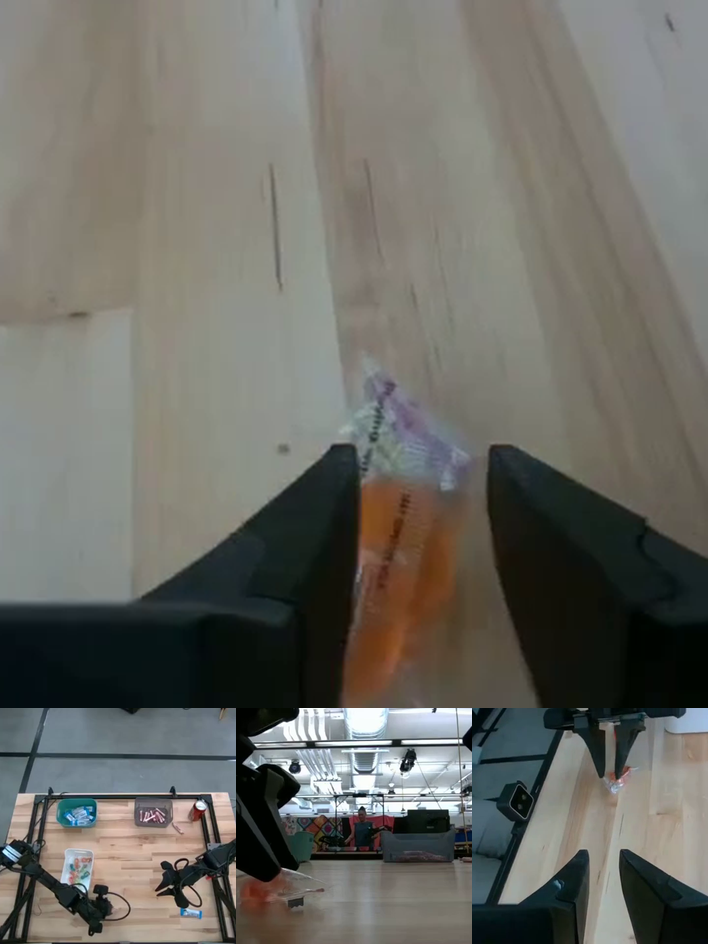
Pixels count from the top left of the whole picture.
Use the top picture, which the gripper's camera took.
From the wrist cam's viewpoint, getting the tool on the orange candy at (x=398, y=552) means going down.
